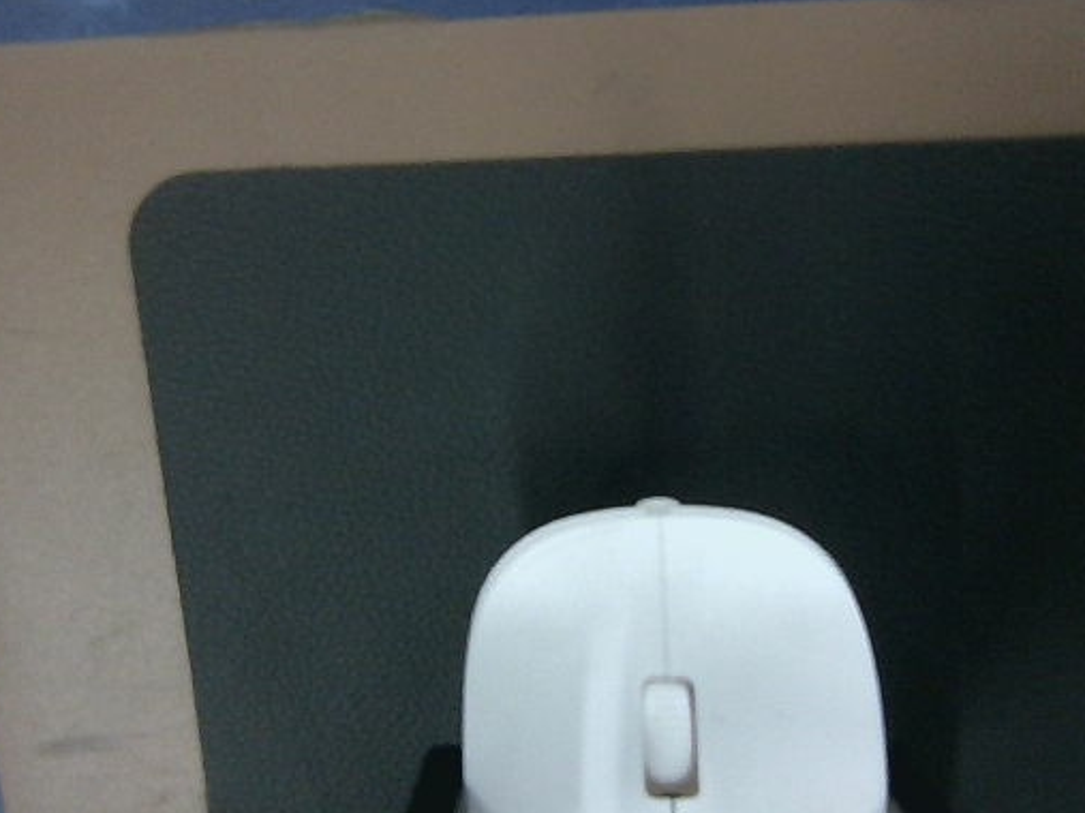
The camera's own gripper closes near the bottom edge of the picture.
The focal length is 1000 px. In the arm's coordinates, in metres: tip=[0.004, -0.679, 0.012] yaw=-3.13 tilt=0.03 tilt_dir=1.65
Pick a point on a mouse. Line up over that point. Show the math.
Mouse: at (675, 730)
Spot straight below the gripper: (663, 794)
Offset right in the image ≈ 0.000 m
Offset up in the image ≈ 0.021 m
Image right, in the arm's axes = (cos(yaw), sin(yaw)) = (cos(-3.13), sin(-3.13)) = (-1.000, -0.012)
Image up, in the arm's axes = (-sin(yaw), cos(yaw)) = (0.012, -1.000)
Move = offset right × image right + offset up × image up = 0.000 × (-1.000, -0.012) + 0.021 × (0.012, -1.000) = (0.000, -0.021) m
Goal = tip + move = (0.004, -0.679) + (0.000, -0.021) = (0.004, -0.700) m
Length of the move = √(0.000² + (-0.021)²) = 0.021 m
Lined up before the move (within 0.02 m)? 0.021 ≥ 0.02, so no
